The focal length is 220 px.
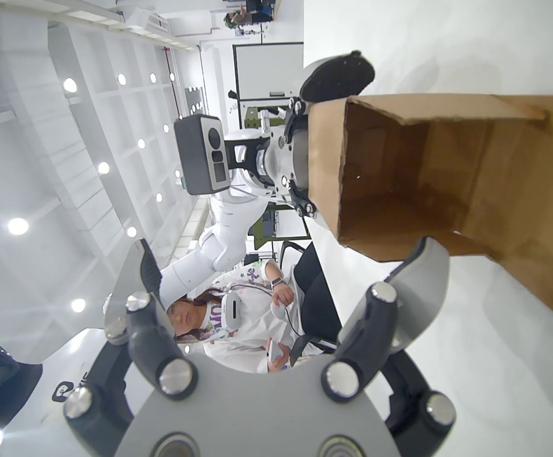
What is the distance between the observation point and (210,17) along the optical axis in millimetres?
4550

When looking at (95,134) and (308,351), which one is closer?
(308,351)

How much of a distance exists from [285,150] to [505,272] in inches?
7.40

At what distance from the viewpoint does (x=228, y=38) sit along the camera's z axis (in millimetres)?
4852

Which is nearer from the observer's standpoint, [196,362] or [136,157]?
[196,362]

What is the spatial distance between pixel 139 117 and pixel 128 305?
6.522 m

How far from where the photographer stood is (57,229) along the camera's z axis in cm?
371.7

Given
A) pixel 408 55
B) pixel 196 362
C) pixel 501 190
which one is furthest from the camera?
pixel 408 55

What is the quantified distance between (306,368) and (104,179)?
594.7 centimetres

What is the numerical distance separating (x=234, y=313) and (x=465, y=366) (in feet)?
2.958

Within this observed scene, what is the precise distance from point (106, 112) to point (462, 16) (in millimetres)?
5923

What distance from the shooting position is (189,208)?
6.530 metres

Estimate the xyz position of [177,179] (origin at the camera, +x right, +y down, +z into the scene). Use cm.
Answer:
(-290.8, -144.6, 633.2)

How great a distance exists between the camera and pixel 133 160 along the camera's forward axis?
4868mm

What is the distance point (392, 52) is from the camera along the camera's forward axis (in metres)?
0.186

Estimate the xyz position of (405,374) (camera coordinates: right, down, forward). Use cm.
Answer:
(4.6, 5.3, 7.7)

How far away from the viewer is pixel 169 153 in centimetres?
603.4

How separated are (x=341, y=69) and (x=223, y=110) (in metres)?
6.633

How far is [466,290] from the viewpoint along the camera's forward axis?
0.139 meters

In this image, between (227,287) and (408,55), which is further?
(227,287)

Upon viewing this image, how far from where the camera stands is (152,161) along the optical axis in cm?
545.1

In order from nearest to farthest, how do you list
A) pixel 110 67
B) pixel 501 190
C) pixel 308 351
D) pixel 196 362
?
pixel 196 362
pixel 501 190
pixel 308 351
pixel 110 67

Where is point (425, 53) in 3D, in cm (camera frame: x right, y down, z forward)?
(10.9, -12.8, 14.8)
